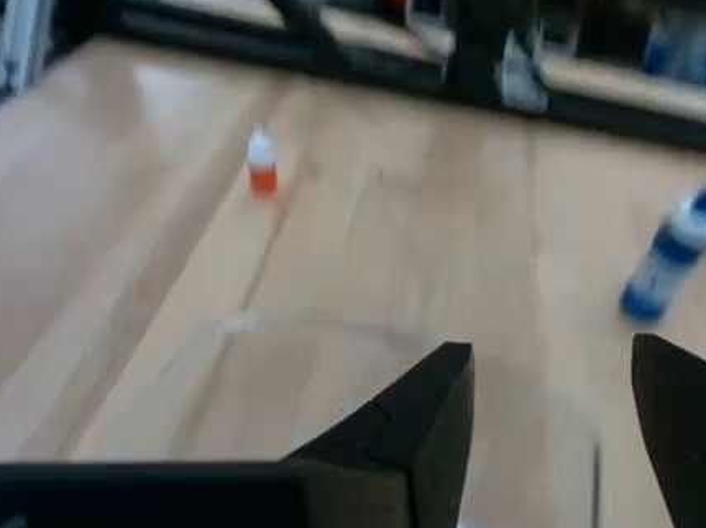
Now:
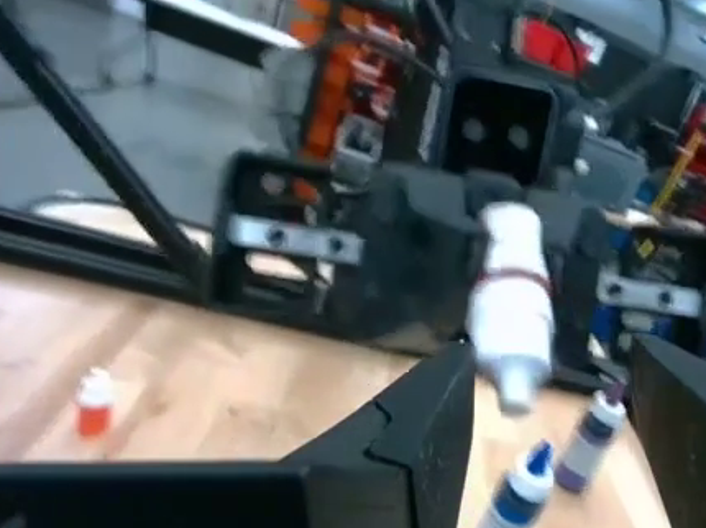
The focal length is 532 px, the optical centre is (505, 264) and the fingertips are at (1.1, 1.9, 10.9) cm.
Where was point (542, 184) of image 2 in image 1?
out of view
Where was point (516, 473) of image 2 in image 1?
[678, 214]
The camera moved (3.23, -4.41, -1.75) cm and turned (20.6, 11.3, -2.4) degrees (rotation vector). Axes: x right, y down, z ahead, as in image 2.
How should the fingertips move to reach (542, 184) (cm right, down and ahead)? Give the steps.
In image 1: out of view, so can't triangulate
Depth by eye ≈ 21.7 cm
Right of the camera = (x − centre x) × depth / focal length = (542 − 505) × 21.7 / 532 = 1.5 cm
Down from the camera = (y − centre y) × depth / focal length = (184 − 264) × 21.7 / 532 = -3.3 cm
From the fingertips = (right, down, depth) − fingertips = (1.5, -3.3, 21.7) − (1.1, 1.9, 10.9) = (0.4, -5.2, 10.8) cm
Between the fingers? no
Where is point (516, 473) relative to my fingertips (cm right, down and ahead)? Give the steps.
In image 1: (678, 214)
Lens distortion: small
Corrected for the turn = (678, 214) rotated by (-20.6, -11.3, 2.4) degrees = (568, 413)
Parallax in y = 413 − 473 = -60 px
Pixels from centre = 413 − 264 = 149 px
Depth = (focal length × move down − pixels from centre × move ahead) / parallax = (532 × (-4.41) − 149 × (-1.75)) / (-60) = (-2346.12 − (-260.75)) / (-60) = -2085.37 / (-60) = 34.8 cm
Right of the camera = (x − centre x) × depth / focal length = (516 − 505) × 34.8 / 532 = 0.7 cm
Down from the camera = (y − centre y) × depth / focal length = (473 − 264) × 34.8 / 532 = 13.7 cm
From the fingertips = (right, down, depth) − fingertips = (0.7, 13.7, 34.8) − (1.1, 1.9, 10.9) = (-0.4, 11.8, 23.9) cm
Between the fingers? no
